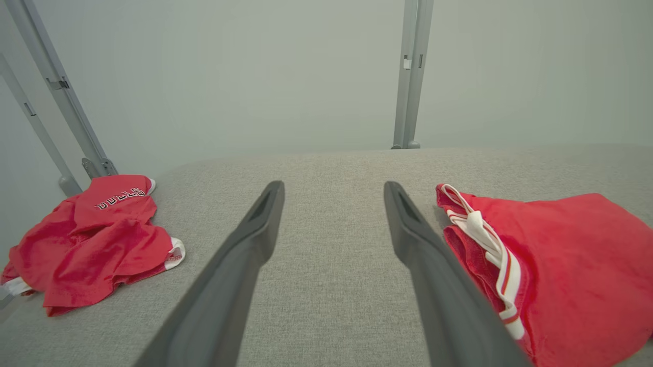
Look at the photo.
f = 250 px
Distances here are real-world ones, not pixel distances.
How much distance lies between pixel (230,56) and pixel (52,61), point to point? 50.6 centimeters
How far off is pixel (230,56) from whoever took this picture? 66.8 centimeters
I want to know how far pixel (135,100) is from the camera. 72.7 centimeters
how much further back is pixel (52,61) compared to pixel (549,310) 47.6 centimeters
Any idea how far pixel (154,122) is from pixel (549,310)? 94.8 centimeters
Range to pixel (91,296)? 23.5 centimeters
What's the camera depth reading for pixel (154,122)? 76.2 centimeters
Would pixel (357,55) be more than 100 centimeters from the camera in this shot? no
